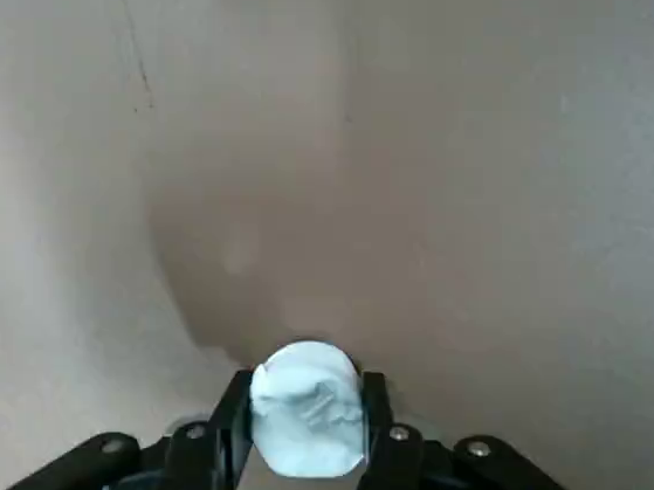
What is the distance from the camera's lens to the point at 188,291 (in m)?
0.15

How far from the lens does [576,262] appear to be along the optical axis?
14.5 centimetres

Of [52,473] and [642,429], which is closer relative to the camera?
[52,473]

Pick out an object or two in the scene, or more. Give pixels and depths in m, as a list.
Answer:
- modeling clay sample (305, 407): 0.138 m

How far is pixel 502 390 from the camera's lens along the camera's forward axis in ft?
0.52

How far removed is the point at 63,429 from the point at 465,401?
14.6 cm

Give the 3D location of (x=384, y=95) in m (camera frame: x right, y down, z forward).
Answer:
(0.016, -0.043, 0.130)

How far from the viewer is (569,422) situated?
16.3 cm

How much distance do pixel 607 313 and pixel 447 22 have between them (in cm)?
10.8

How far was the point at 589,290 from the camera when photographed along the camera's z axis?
0.484ft

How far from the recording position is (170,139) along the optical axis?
13.5cm

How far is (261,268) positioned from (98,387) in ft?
0.24

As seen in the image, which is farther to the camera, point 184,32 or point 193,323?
point 193,323

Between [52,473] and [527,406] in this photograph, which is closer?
[52,473]

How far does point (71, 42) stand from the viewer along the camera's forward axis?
0.416ft

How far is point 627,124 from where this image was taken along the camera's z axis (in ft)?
0.43

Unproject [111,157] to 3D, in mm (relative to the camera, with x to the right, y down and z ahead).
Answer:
(-64, -26, 136)

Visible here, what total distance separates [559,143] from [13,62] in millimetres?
159
